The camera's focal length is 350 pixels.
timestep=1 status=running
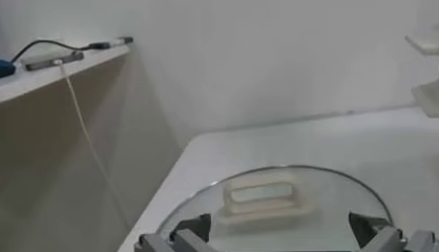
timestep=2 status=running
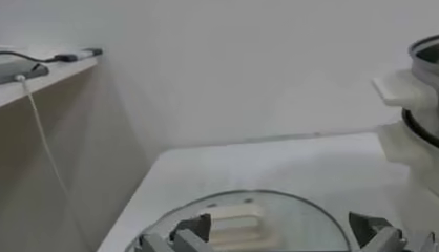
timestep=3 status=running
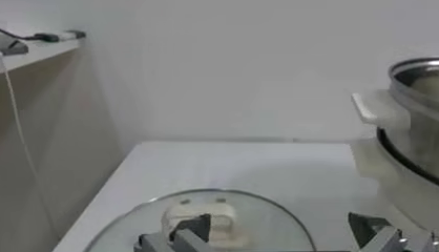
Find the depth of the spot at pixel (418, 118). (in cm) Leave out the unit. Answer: 29.2
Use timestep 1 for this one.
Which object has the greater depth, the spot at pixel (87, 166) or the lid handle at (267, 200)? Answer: spot at pixel (87, 166)
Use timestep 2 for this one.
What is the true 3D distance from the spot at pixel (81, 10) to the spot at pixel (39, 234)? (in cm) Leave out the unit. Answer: 56.2
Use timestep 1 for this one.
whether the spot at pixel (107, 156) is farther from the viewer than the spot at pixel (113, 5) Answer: Yes.
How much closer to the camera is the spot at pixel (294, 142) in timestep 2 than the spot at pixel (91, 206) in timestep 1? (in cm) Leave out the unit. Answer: 21.1
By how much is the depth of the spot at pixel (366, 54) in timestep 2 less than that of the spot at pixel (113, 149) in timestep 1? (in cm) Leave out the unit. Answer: 19.6
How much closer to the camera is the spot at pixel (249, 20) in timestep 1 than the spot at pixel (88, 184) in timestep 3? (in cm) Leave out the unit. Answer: 16.0
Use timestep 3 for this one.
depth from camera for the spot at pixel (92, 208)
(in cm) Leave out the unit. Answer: 53.6
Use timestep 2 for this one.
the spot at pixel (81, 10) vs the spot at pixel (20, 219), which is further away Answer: spot at pixel (20, 219)
